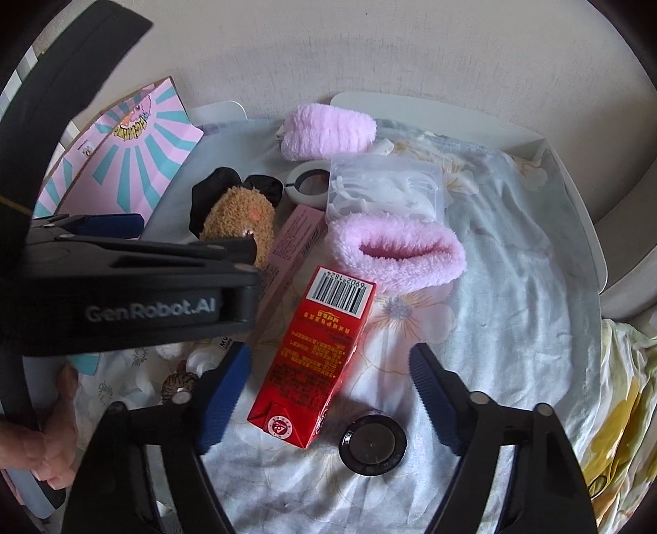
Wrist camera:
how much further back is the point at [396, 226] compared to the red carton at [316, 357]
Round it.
1 inch

